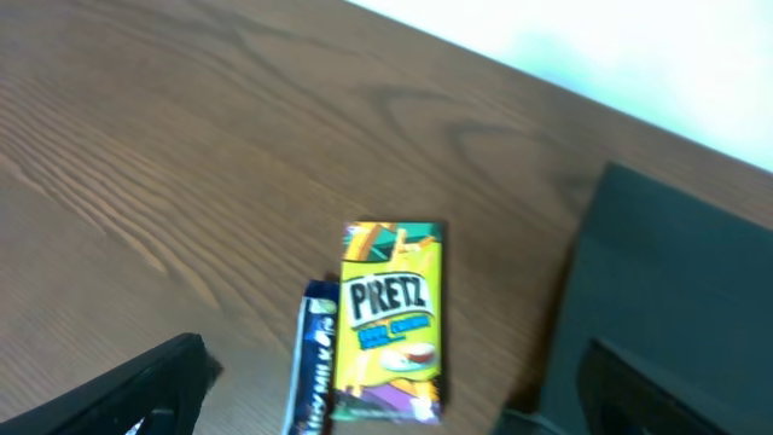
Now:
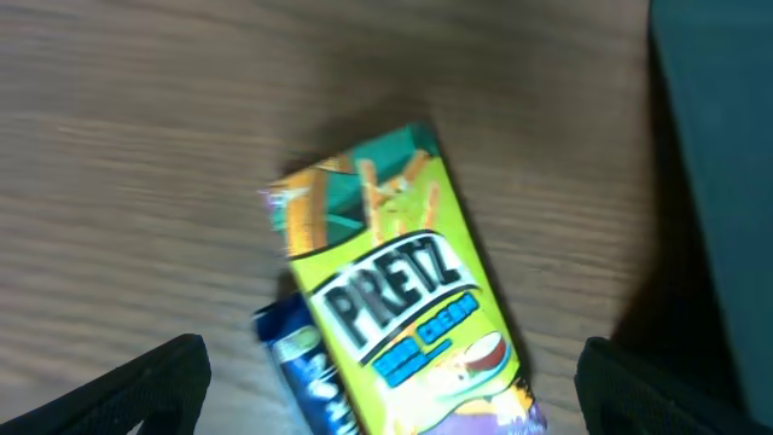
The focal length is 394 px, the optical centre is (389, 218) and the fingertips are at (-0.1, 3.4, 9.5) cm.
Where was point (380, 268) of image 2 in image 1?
[386, 283]
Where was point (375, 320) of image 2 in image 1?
[370, 308]
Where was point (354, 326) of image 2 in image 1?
[358, 307]
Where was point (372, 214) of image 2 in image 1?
[394, 255]
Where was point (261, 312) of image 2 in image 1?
[313, 281]
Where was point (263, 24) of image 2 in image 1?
[383, 156]
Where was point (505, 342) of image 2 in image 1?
[434, 354]
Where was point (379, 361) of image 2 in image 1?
[363, 332]
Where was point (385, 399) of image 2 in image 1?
[355, 354]
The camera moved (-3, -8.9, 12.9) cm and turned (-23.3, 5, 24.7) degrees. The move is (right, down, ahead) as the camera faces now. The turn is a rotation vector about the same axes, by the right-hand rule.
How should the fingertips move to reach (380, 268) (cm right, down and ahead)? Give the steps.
Match in image 1: (386, 283)
Lens distortion: small
With the camera's turn undone = (386, 283) rotated by (23.3, -5, -24.7) degrees = (345, 128)
Parallax in y = 128 - 268 = -140 px
Pixels from centre = 128 - 218 = -90 px
Depth = (focal length * move down - pixels from centre * move ahead) / parallax = (394 * (-8.9) - (-90) * 12.9) / (-140) = (-3506.6 - (-1161)) / (-140) = -2345.6 / (-140) = 16.8 cm
Right of the camera = (x - centre x) * depth / focal length = (380 - 389) * 16.8 / 394 = -0.4 cm
Down from the camera = (y - centre y) * depth / focal length = (268 - 218) * 16.8 / 394 = 2.1 cm
Offset = (right, down, depth) - fingertips = (-0.4, 2.1, 16.8) - (-0.1, 3.4, 9.5) = (-0.3, -1.3, 7.3) cm
Between the fingers? no
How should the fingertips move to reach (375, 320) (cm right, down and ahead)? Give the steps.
Match in image 1: (370, 308)
Lens distortion: small
With the camera's turn undone = (370, 308) rotated by (23.3, -5, -24.7) degrees = (341, 158)
Parallax in y = 158 - 320 = -162 px
Pixels from centre = 158 - 218 = -60 px
Depth = (focal length * move down - pixels from centre * move ahead) / parallax = (394 * (-8.9) - (-60) * 12.9) / (-162) = (-3506.6 - (-774)) / (-162) = -2732.6 / (-162) = 16.9 cm
Right of the camera = (x - centre x) * depth / focal length = (375 - 389) * 16.9 / 394 = -0.6 cm
Down from the camera = (y - centre y) * depth / focal length = (320 - 218) * 16.9 / 394 = 4.4 cm
Offset = (right, down, depth) - fingertips = (-0.6, 4.4, 16.9) - (-0.1, 3.4, 9.5) = (-0.5, 1.0, 7.4) cm
Between the fingers? no
